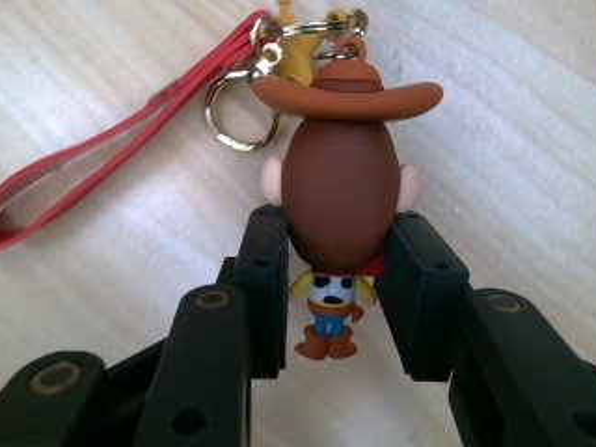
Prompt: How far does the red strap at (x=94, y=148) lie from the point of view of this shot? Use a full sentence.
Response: The depth of the red strap at (x=94, y=148) is 12.7 centimeters.

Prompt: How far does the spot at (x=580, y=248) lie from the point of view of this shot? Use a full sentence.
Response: The depth of the spot at (x=580, y=248) is 12.7 centimeters.

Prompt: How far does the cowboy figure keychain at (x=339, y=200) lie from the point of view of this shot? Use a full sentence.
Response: The depth of the cowboy figure keychain at (x=339, y=200) is 8.8 centimeters.

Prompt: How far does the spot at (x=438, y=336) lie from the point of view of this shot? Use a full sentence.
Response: The depth of the spot at (x=438, y=336) is 7.8 centimeters.

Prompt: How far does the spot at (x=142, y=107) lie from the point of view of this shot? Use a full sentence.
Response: The depth of the spot at (x=142, y=107) is 12.5 centimeters.

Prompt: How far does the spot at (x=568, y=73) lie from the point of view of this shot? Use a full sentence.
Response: The depth of the spot at (x=568, y=73) is 12.1 centimeters.

